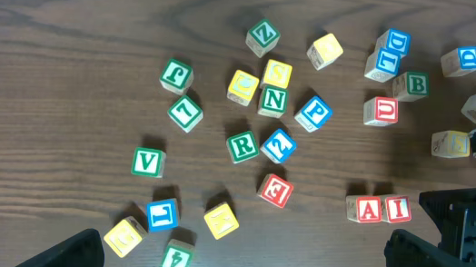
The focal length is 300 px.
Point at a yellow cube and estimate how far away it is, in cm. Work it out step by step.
Position in the image: (220, 219)
Edges: (214, 208), (228, 233)
Size in the image = sqrt((228 - 214)^2 + (233 - 208)^2) = 29 px
Physical size: about 3.2 cm
Distance from the camera = focal length * physical size / size in the image = 300 * 3.2 / 29 = 33.1 cm
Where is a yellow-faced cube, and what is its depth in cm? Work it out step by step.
Position in the image: (242, 87)
Edges: (235, 101), (248, 75)
Size in the image = sqrt((248 - 235)^2 + (101 - 75)^2) = 29 px
Physical size: about 3.5 cm
Distance from the camera = focal length * physical size / size in the image = 300 * 3.5 / 29 = 36.2 cm
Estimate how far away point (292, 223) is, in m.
0.367
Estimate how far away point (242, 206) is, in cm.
36.4
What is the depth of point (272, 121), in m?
0.381
